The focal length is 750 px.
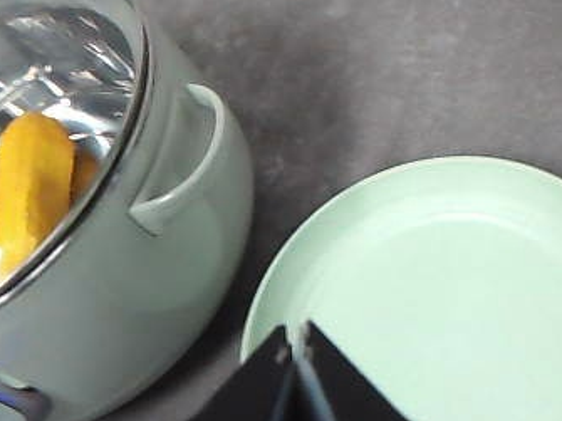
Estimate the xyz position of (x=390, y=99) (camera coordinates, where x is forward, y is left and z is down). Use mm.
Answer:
(469, -68, -69)

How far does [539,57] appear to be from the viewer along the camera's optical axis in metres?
0.439

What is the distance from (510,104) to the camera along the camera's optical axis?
43.2cm

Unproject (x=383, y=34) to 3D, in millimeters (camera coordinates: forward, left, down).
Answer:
(498, -68, -117)

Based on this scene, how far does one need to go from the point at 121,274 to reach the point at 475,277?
17.5 centimetres

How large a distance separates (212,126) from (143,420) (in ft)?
0.567

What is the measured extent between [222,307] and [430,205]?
0.135 m

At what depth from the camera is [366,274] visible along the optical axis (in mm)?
408

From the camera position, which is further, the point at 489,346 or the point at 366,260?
the point at 366,260

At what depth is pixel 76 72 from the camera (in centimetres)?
47.8

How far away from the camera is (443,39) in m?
0.475

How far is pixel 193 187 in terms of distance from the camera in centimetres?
33.3

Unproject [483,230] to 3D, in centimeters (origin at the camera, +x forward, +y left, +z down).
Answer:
(39.1, -10.6, 1.0)

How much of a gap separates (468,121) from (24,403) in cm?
28.2

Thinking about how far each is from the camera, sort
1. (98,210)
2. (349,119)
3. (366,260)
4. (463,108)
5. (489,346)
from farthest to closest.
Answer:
(349,119)
(463,108)
(366,260)
(489,346)
(98,210)

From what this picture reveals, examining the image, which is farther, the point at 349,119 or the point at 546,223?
the point at 349,119

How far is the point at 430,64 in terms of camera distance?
0.469m

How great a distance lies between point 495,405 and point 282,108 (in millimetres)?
240

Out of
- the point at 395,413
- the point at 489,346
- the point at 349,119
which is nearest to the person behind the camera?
the point at 395,413

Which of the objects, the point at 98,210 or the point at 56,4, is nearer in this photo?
the point at 98,210

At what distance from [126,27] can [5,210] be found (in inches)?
4.93

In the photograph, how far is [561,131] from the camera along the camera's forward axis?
0.410 metres

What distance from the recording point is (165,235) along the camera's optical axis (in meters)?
0.358
